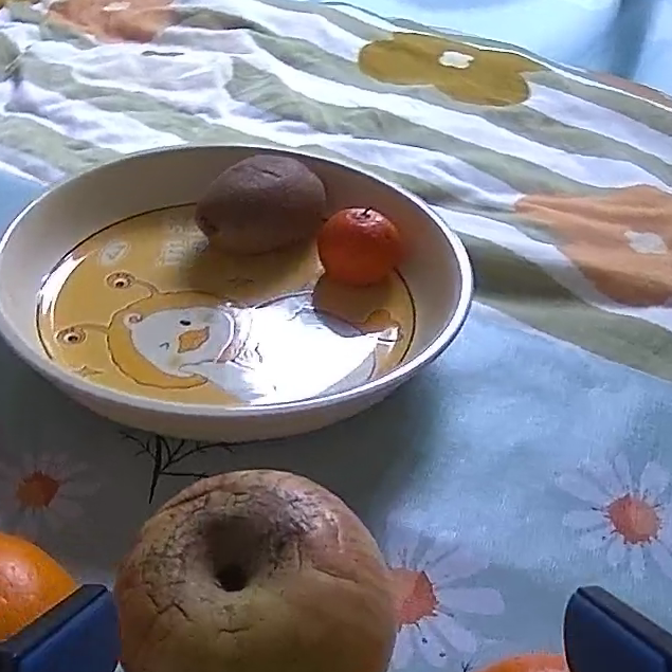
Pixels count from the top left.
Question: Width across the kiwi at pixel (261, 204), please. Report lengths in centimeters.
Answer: 6.2 cm

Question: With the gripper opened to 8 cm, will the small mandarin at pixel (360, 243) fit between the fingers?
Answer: yes

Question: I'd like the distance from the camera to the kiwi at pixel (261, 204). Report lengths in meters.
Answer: 0.342 m

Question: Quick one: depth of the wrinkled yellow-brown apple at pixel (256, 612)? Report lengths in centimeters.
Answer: 17.1 cm

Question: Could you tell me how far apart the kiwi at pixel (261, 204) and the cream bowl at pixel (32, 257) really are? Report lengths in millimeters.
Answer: 105 mm

